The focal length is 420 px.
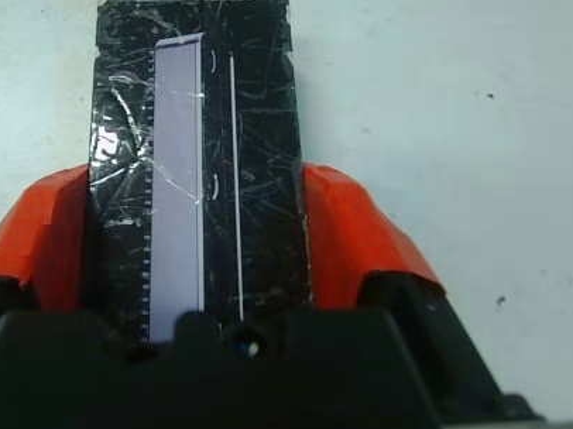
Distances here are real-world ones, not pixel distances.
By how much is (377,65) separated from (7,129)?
4.96 inches

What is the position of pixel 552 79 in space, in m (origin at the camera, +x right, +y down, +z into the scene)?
(0.091, -0.047, 0.170)

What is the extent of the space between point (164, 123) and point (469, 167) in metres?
0.100

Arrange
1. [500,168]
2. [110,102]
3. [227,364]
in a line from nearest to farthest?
[227,364], [110,102], [500,168]

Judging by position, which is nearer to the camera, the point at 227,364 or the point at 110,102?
the point at 227,364

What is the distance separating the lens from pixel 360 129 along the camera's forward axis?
0.149 meters

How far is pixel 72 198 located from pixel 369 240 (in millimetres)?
69

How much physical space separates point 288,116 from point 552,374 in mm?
107

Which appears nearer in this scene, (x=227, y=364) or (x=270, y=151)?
(x=227, y=364)

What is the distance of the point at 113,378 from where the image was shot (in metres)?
0.048

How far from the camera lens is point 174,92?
0.117 meters

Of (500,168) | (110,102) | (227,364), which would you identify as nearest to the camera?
(227,364)

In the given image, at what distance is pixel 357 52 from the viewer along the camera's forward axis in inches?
6.19

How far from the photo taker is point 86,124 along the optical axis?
128 millimetres

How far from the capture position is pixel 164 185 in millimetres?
108

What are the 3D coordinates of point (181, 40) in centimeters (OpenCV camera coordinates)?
(-3.0, -5.1, 12.2)

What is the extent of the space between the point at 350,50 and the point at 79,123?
9.7 cm

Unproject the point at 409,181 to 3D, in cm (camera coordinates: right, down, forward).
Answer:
(3.8, -1.1, 14.7)

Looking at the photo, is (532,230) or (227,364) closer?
(227,364)

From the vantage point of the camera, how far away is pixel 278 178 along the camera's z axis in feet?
0.375

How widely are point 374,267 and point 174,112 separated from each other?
6.8cm

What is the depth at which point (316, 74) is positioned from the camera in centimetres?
15.1

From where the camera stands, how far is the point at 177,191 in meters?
0.108
